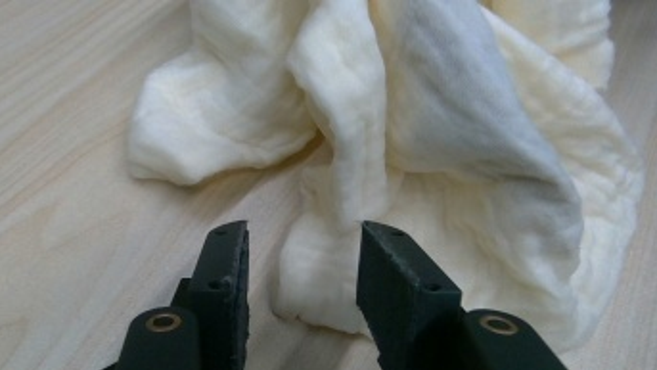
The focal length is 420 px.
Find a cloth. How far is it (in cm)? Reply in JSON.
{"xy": [487, 160], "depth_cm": 9.8}
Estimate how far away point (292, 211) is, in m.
0.134
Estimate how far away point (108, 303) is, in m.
0.119
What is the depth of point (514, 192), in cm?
10.1
